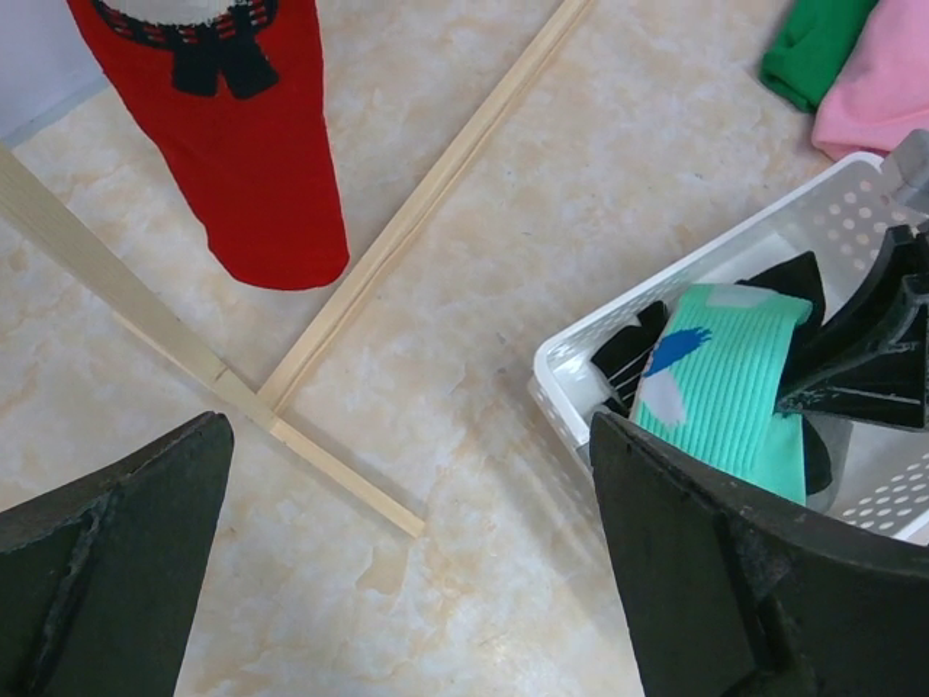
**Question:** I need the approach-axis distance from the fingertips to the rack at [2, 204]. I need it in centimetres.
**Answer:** Around 3.6cm forward.

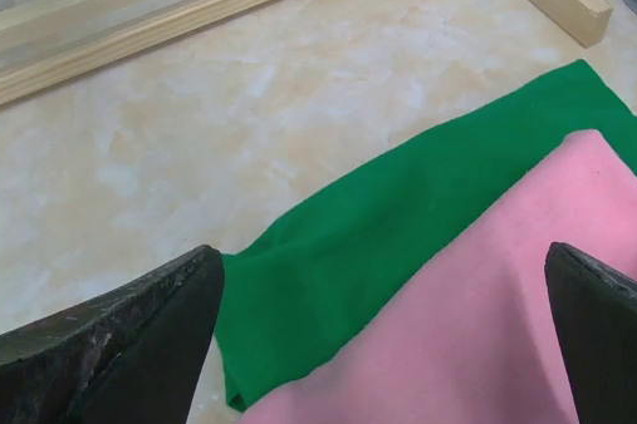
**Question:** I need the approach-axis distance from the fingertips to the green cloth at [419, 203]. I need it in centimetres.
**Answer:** Around 5.7cm forward.

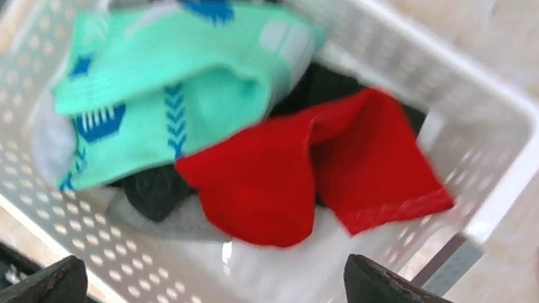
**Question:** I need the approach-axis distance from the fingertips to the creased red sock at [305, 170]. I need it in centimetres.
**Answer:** Around 7.3cm forward.

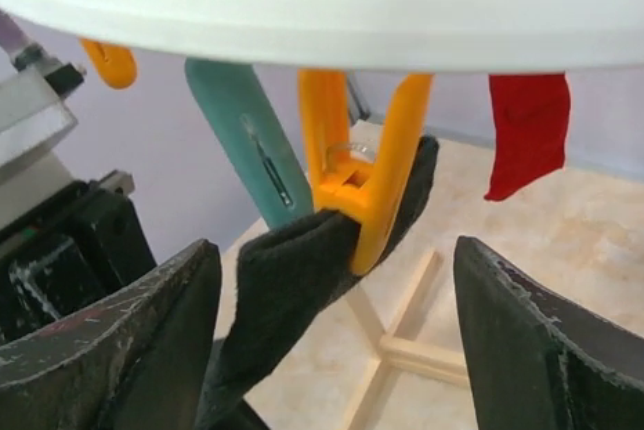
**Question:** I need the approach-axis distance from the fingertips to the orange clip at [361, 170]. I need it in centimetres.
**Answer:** Around 1.1cm forward.

